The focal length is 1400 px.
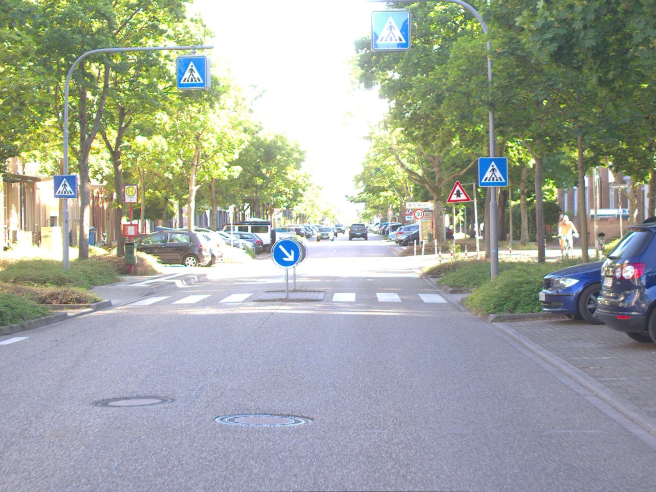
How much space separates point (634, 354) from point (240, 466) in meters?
8.66

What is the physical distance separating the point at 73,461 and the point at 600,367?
24.3 ft

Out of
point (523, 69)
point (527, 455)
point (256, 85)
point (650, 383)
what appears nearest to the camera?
point (527, 455)

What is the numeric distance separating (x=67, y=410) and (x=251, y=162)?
65818 millimetres

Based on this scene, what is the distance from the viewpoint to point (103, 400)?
1260 centimetres

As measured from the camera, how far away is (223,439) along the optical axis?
10.1 m

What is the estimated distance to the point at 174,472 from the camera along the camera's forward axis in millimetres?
8718

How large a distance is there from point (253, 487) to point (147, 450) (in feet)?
5.19

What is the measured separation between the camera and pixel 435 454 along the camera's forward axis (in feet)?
30.8

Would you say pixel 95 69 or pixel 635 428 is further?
pixel 95 69

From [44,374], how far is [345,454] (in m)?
6.59

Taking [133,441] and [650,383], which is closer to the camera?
[133,441]

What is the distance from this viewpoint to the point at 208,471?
345 inches

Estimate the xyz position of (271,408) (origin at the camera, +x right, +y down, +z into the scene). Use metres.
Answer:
(-0.47, 1.36, 11.78)

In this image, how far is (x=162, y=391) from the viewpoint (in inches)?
515

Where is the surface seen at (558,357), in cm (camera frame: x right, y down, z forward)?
(269, 130, 1635)

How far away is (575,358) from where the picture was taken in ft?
53.3

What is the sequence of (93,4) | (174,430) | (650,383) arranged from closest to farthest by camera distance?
(174,430) → (650,383) → (93,4)

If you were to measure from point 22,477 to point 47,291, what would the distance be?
68.5 ft

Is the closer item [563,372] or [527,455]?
[527,455]

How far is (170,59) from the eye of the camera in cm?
4021

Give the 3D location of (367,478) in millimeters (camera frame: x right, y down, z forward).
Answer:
(242, 1395, 8495)

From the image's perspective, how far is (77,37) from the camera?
3734 centimetres
